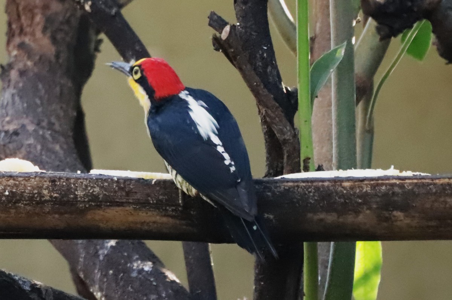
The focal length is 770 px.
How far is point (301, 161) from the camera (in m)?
0.598
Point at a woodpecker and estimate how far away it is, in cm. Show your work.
Location: (199, 147)
Edge pixels: (140, 60), (275, 257)
Apparent size = sqrt((275 - 140)^2 + (257 - 60)^2) = 239 px
Physical size ≈ 17.8 cm
Depth = focal length * physical size / apparent size = 770 * 17.8 / 239 = 57.3 cm
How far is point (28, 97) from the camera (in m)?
0.883
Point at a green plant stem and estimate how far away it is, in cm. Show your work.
Location: (389, 72)
Edge pixels: (365, 127), (420, 21)
Apparent size = sqrt((420 - 365)^2 + (127 - 21)^2) = 119 px
Physical size ≈ 11.2 cm
Depth = focal length * physical size / apparent size = 770 * 11.2 / 119 = 72.5 cm
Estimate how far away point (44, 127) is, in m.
0.865
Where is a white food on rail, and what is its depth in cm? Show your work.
Location: (350, 173)
Edge pixels: (277, 178), (428, 173)
Apparent size = sqrt((428 - 277)^2 + (178 - 173)^2) = 151 px
Physical size ≈ 11.2 cm
Depth = focal length * physical size / apparent size = 770 * 11.2 / 151 = 57.1 cm
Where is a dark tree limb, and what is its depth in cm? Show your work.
Location: (259, 92)
Edge pixels: (214, 13), (298, 170)
Apparent size = sqrt((298 - 214)^2 + (170 - 13)^2) = 178 px
Physical size ≈ 13.4 cm
Depth = focal length * physical size / apparent size = 770 * 13.4 / 178 = 58.0 cm
